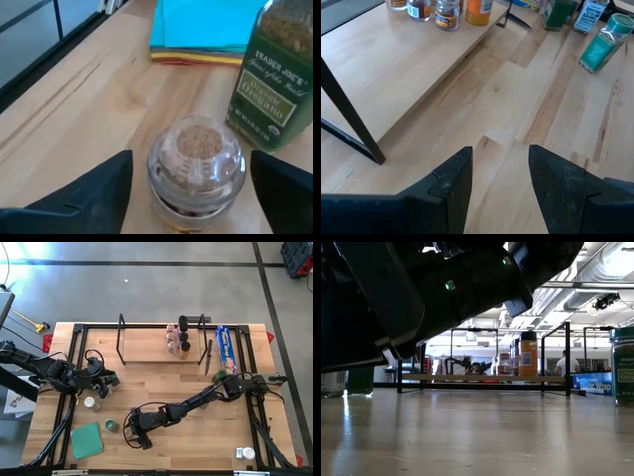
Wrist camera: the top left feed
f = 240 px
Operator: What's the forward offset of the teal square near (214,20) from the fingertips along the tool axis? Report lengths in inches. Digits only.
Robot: 6.0
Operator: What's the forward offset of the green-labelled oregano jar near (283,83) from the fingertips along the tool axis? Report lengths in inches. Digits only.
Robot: 0.7
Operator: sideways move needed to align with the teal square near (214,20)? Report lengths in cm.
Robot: right: 3.1
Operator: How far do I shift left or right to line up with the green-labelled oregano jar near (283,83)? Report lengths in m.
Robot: right: 0.045
